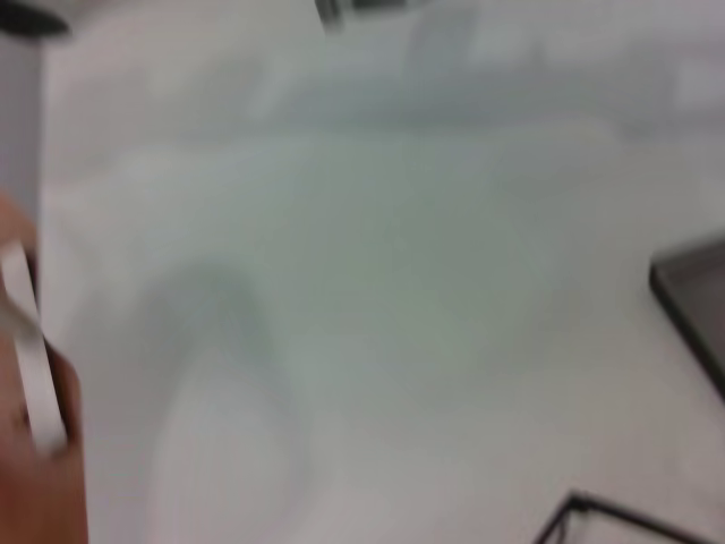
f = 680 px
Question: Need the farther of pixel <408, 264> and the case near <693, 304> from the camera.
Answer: pixel <408, 264>

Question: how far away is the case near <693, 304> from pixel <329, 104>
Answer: 11.3 in

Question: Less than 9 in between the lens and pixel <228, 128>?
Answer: no

